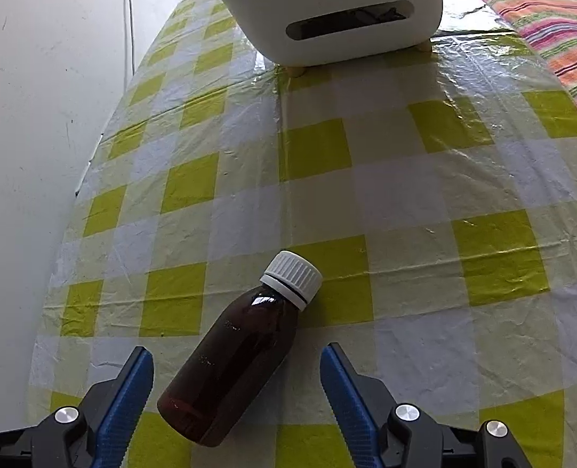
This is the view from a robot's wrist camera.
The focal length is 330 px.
nearer item, the brown bottle near x=233, y=362 vs pixel x=251, y=186: brown bottle near x=233, y=362
pixel x=151, y=226 distance to camera (metres): 0.270
line length pixel x=10, y=30 to the brown bottle near x=233, y=362 (metres): 0.779
